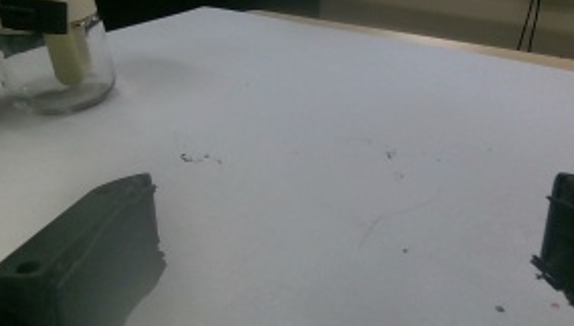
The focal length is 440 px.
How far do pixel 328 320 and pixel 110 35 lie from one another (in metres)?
0.52

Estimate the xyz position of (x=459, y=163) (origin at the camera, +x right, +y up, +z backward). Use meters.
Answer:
(0.105, 0.000, -0.261)

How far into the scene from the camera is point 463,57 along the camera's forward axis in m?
0.42

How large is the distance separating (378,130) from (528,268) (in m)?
0.14

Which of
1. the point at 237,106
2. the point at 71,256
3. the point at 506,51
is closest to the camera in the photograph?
the point at 71,256

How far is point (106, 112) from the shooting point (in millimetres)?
362

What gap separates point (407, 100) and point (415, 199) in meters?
0.14

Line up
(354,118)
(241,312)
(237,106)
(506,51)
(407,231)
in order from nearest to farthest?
(241,312) < (407,231) < (354,118) < (237,106) < (506,51)

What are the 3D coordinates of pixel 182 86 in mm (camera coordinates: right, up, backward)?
(-93, 69, -402)

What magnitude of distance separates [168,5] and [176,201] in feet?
2.88

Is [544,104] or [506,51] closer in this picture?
[544,104]

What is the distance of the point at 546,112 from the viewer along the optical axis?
1.022 feet

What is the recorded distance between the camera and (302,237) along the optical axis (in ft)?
0.70

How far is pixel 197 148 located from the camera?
0.979 feet

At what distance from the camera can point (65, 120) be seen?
0.35 meters

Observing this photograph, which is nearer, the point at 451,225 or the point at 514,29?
the point at 451,225

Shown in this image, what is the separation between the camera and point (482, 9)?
139.9 cm

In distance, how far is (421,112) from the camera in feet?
1.07

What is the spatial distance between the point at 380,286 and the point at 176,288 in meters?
0.09

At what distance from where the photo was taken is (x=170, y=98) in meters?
0.38

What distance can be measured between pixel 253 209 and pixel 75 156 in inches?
5.60

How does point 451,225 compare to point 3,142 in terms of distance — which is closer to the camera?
point 451,225

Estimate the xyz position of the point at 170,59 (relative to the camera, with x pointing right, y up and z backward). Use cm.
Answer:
(-12.2, 10.9, -47.0)
